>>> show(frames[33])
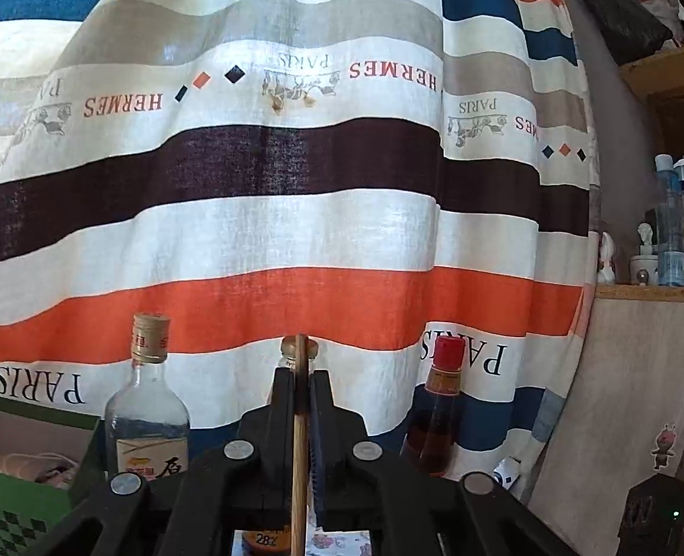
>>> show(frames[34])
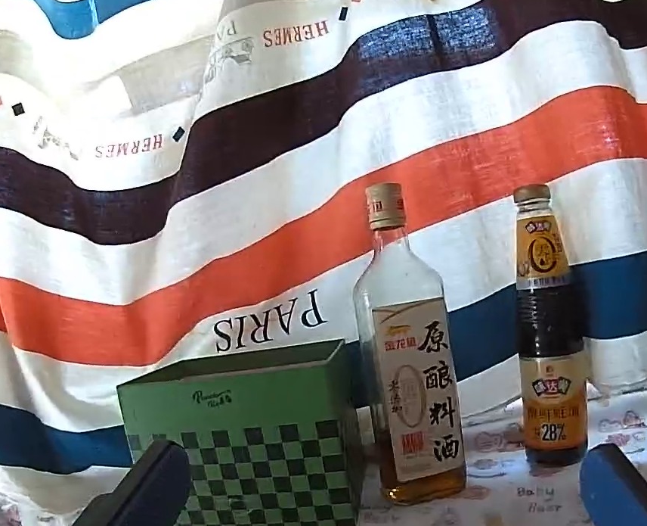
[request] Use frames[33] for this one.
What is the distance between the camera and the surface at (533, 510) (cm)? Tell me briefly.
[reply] Roughly 37.7 centimetres from the viewpoint.
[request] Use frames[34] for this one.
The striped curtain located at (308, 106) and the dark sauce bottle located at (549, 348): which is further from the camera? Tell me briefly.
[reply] The striped curtain.
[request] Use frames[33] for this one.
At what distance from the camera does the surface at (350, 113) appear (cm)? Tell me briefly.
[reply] Close to 29.2 centimetres.
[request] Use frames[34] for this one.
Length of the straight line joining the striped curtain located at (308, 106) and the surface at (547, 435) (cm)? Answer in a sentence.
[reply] The distance is about 37.6 centimetres.
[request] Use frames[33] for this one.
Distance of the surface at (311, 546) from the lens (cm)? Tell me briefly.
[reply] Around 32.8 centimetres.
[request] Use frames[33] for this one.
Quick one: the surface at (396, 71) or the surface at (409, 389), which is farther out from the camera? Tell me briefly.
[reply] Probably the surface at (409, 389).
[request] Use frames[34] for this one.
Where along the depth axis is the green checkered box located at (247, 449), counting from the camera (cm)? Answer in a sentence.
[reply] It's roughly 31.4 centimetres from the lens.
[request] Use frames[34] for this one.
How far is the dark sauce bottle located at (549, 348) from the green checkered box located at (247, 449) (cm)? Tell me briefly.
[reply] About 25.3 centimetres, straight-line.
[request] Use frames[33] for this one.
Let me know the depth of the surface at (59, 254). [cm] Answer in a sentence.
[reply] That's 24.2 centimetres.
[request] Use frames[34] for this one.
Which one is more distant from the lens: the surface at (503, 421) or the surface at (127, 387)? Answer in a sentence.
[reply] It would be the surface at (503, 421).
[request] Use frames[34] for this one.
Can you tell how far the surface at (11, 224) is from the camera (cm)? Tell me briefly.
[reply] Approximately 39.0 centimetres.
